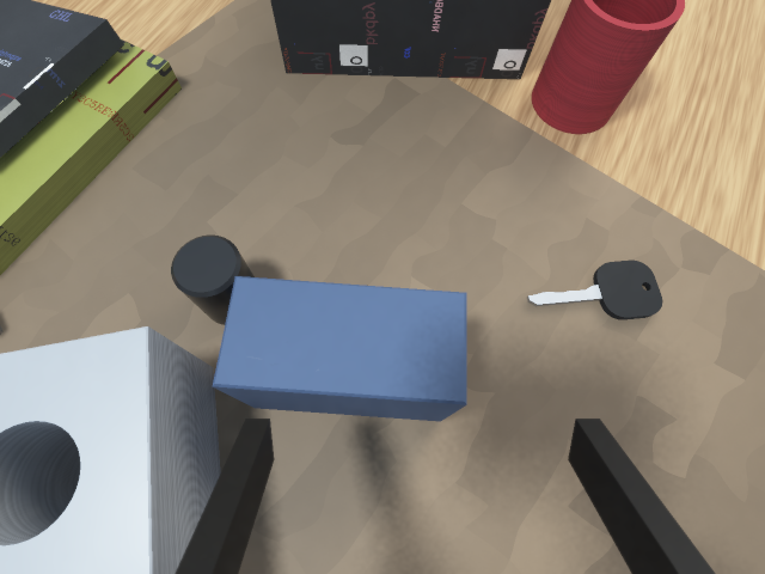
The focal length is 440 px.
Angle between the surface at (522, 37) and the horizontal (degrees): 90 degrees
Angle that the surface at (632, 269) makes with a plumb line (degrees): 90 degrees
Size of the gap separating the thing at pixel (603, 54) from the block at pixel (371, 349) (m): 0.132 m
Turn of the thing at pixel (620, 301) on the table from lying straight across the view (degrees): 6 degrees
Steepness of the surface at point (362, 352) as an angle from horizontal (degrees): 0 degrees
